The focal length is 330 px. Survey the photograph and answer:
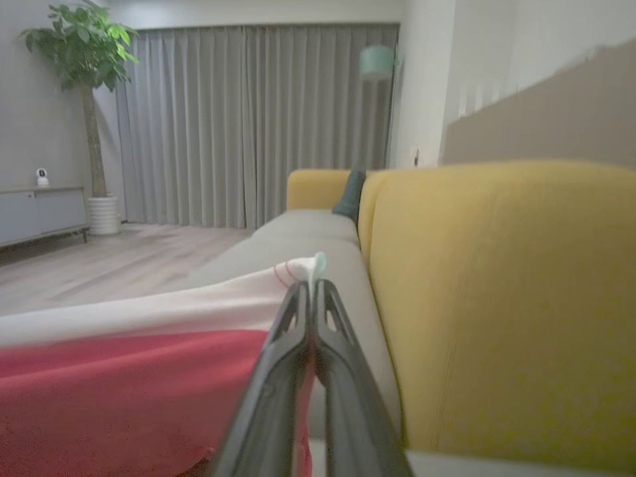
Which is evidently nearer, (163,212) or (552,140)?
(552,140)

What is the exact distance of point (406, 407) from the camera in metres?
0.50

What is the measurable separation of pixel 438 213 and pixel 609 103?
408mm

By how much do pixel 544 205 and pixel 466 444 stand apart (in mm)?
314

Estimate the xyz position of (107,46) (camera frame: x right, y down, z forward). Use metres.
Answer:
(-1.831, -1.678, 2.860)

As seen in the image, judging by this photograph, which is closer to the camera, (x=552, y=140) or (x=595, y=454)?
(x=595, y=454)

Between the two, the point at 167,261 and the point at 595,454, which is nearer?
the point at 595,454

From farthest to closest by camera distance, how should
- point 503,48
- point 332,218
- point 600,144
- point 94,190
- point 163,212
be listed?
point 163,212 > point 94,190 > point 332,218 > point 503,48 > point 600,144

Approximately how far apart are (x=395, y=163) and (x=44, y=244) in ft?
10.26

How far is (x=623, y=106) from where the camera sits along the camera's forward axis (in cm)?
55.1

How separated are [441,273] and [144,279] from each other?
1941 mm

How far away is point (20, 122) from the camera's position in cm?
250.2

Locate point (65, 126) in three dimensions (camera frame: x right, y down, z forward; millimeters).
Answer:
(-2304, -1024, 2947)

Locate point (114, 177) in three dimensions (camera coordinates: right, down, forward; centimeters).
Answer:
(-222.9, -67.3, 355.6)

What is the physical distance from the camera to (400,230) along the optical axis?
72.9cm

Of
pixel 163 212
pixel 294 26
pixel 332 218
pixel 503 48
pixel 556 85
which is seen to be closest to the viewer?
pixel 556 85

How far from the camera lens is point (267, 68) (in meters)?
3.52

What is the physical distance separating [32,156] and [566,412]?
358.9cm

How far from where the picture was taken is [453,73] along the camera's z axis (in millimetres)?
1585

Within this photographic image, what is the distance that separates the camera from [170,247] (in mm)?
2756

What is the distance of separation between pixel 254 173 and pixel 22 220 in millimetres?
2118

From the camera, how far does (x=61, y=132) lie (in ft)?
9.48

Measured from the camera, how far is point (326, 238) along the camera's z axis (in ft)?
4.98
